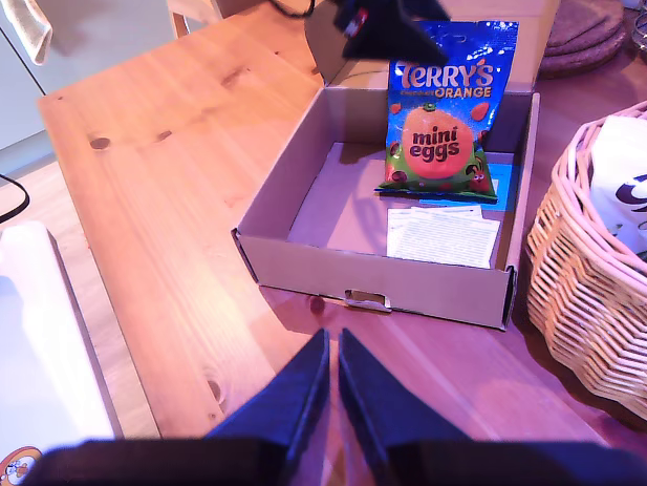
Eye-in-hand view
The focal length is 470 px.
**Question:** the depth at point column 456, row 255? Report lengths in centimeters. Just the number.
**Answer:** 38.7

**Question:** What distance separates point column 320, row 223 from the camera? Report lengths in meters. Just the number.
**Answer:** 0.440

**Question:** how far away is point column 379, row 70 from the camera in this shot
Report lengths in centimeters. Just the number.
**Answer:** 48.9

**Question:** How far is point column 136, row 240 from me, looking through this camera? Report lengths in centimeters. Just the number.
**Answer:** 46.7

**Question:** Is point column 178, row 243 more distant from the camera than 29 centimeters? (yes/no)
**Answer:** yes

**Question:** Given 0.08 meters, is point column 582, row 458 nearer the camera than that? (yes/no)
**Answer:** yes

